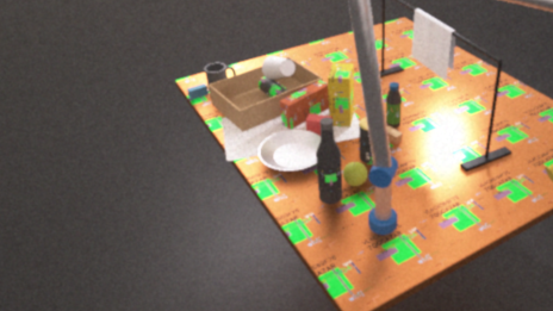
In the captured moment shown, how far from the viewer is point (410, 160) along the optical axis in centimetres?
146.4

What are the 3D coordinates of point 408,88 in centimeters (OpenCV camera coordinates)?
(44.0, -22.3, 176.5)

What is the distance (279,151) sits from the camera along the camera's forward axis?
1.55 meters

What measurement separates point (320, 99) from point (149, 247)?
3.325ft

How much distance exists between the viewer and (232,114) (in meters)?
1.67

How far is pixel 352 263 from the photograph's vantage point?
47.35 inches

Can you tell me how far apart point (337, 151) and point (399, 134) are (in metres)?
0.32

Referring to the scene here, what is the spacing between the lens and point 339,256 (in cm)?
122.4

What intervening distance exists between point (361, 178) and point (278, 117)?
0.43 meters

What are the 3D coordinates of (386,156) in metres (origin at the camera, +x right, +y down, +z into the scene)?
(0.235, 0.003, 1.141)

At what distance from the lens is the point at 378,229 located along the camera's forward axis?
1248mm

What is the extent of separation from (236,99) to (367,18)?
2.899 feet

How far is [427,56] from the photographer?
1527mm

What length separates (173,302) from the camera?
203.8cm

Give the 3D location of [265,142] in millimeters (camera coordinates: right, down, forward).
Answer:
(-29, -38, 1560)

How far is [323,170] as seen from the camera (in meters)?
1.30
